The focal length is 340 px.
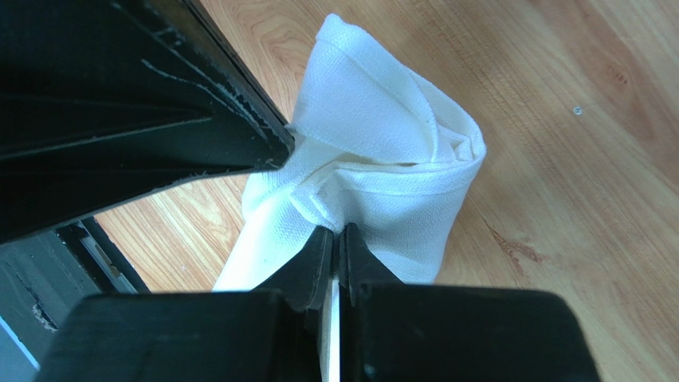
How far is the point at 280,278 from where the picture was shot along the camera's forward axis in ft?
0.280

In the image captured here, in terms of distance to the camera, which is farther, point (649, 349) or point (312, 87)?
point (649, 349)

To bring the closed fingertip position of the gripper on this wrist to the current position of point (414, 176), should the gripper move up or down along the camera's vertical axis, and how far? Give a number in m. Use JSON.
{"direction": "up", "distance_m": 0.022}

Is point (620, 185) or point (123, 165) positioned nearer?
point (123, 165)

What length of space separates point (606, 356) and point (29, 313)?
1.255 ft

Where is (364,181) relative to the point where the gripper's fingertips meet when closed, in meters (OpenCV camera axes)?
(0.011, -0.020, -0.024)

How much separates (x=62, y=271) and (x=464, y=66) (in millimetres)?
297

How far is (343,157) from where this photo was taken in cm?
12.6

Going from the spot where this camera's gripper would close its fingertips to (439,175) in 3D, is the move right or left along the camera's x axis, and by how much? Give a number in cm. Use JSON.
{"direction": "right", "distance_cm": 3.7}

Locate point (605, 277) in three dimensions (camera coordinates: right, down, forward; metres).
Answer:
(0.109, 0.036, 0.138)

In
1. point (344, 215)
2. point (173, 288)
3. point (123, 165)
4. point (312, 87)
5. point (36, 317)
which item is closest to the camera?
point (123, 165)

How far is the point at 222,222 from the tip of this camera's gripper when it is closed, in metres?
0.077

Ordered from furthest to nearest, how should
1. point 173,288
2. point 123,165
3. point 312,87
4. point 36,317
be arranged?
1. point 36,317
2. point 173,288
3. point 312,87
4. point 123,165

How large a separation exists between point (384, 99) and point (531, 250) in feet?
0.300

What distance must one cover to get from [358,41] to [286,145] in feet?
0.133

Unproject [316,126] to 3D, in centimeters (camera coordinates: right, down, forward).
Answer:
(-0.6, -2.0, 10.9)

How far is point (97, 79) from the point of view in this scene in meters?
0.060

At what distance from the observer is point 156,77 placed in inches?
2.55

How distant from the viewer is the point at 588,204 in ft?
0.437

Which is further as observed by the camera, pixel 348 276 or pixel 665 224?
pixel 665 224

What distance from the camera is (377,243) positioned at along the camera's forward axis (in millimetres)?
137

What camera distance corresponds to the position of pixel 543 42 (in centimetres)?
12.5

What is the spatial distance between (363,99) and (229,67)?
0.052m

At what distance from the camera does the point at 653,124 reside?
12.0 cm

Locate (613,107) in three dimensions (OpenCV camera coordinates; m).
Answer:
(0.100, -0.030, 0.123)

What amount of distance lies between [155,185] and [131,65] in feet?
0.110

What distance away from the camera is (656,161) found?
12.3cm
